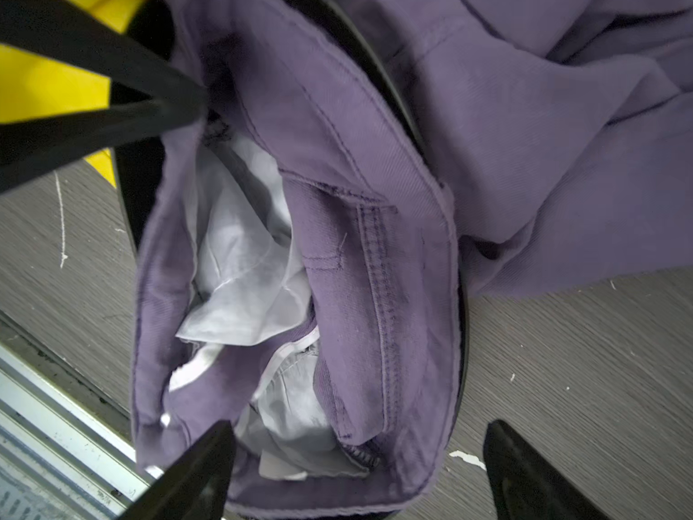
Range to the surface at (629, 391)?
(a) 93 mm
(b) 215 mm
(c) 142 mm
(b)

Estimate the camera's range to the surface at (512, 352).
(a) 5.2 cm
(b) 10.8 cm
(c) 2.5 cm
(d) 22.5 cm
(d)

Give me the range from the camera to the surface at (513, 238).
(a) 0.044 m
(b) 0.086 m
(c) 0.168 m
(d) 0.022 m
(c)

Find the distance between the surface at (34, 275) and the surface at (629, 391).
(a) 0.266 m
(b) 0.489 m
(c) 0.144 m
(b)

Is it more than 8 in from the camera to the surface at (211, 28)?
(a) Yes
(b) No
(b)

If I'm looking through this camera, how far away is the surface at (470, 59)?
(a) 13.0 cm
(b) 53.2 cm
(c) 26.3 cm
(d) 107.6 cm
(a)

